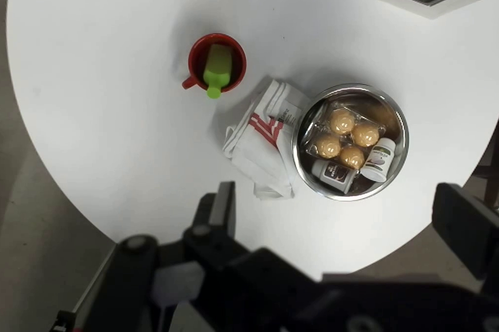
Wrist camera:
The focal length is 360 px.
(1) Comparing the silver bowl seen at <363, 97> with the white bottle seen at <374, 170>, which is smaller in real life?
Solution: the white bottle
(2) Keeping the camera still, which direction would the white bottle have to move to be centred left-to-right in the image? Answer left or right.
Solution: left
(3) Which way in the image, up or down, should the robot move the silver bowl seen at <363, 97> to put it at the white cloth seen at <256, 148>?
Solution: down
